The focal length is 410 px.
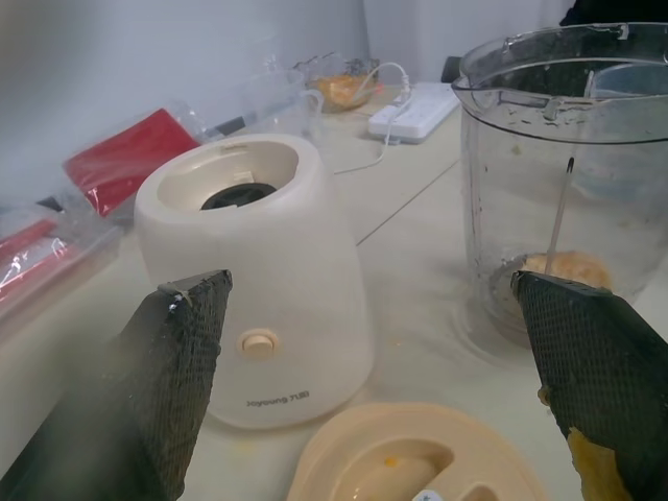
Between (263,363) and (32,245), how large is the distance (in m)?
0.322

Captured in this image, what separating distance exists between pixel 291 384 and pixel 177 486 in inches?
6.87

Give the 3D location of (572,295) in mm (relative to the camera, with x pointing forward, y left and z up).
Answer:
(77, -45, -8)

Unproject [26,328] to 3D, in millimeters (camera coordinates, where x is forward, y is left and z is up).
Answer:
(377, 286, -70)

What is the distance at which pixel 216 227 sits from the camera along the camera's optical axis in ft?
0.642

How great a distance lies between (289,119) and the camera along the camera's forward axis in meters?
0.567

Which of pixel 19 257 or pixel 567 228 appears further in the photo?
pixel 19 257

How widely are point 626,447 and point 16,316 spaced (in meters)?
0.442

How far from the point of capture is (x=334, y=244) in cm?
22.1

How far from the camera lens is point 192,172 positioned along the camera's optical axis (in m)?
0.241

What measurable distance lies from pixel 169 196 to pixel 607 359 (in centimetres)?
21.4

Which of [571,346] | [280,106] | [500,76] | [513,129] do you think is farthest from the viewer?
[280,106]

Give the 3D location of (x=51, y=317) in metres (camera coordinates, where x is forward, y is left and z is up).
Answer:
(0.391, 0.272, -0.062)

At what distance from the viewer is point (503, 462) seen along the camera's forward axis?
206 millimetres

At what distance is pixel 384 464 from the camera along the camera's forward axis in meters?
0.218

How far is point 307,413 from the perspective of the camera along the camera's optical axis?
0.250m

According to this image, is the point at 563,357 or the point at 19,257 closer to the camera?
the point at 563,357

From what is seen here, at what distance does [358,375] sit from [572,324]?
0.193m

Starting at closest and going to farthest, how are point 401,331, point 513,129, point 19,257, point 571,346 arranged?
point 571,346 < point 513,129 < point 401,331 < point 19,257

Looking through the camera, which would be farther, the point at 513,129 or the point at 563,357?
the point at 513,129

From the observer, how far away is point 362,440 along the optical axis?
0.226 meters

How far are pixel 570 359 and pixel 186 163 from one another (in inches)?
8.72

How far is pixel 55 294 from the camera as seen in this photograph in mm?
387
